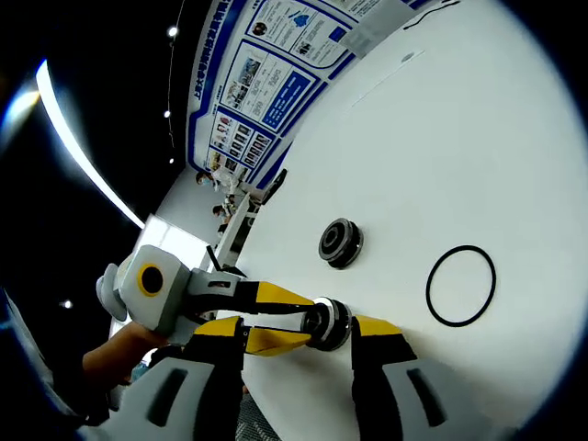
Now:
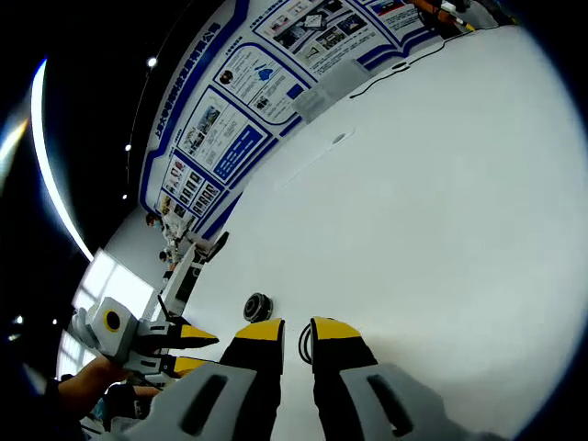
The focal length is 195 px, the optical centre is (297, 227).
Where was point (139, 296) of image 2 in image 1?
[193, 253]
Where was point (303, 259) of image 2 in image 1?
[407, 169]
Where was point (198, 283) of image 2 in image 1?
[253, 231]
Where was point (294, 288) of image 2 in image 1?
[401, 208]
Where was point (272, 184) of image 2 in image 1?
[334, 113]
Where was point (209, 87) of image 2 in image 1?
[242, 41]
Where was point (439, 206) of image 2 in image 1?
out of view
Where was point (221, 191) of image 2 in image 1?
[273, 140]
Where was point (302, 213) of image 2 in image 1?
[387, 124]
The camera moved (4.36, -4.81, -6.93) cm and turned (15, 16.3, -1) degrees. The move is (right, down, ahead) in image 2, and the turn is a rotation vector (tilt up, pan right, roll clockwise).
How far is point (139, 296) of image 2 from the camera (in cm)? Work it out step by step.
Match in image 1: (193, 253)
Lens distortion: too large to triangulate
Depth ≈ 276.8 cm
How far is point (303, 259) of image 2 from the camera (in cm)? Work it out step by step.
Match in image 1: (407, 169)
Lens distortion: too large to triangulate
Depth ≈ 24.7 cm
